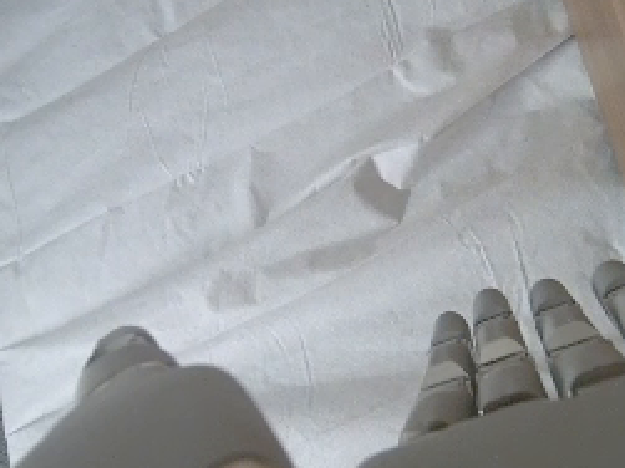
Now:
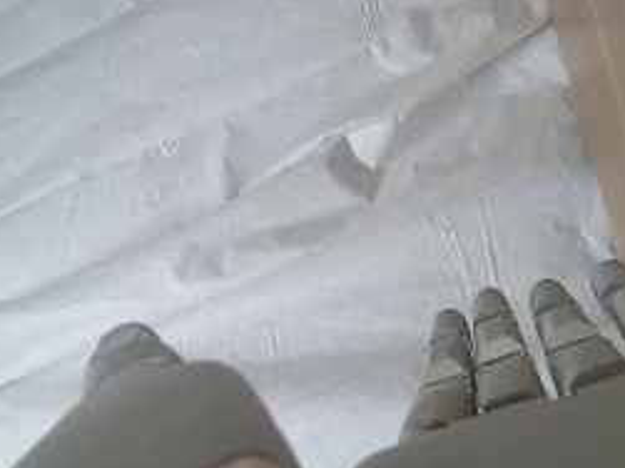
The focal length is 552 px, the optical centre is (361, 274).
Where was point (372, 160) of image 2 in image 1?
[399, 181]
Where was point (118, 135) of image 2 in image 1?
[145, 166]
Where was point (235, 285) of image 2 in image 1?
[266, 310]
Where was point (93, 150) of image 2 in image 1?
[121, 182]
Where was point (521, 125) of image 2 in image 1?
[547, 140]
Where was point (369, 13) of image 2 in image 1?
[390, 36]
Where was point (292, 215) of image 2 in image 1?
[321, 238]
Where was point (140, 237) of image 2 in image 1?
[170, 266]
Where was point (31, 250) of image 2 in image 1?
[62, 282]
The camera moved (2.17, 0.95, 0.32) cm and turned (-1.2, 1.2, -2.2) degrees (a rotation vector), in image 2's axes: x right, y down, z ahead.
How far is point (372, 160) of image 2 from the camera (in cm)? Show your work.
In image 1: (399, 181)
Lens distortion: small, but non-square pixels can throw off triangulation
Depth ≈ 62.7 cm
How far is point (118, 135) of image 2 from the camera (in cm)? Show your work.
In image 1: (145, 166)
Lens distortion: small, but non-square pixels can throw off triangulation
Depth ≈ 73.4 cm
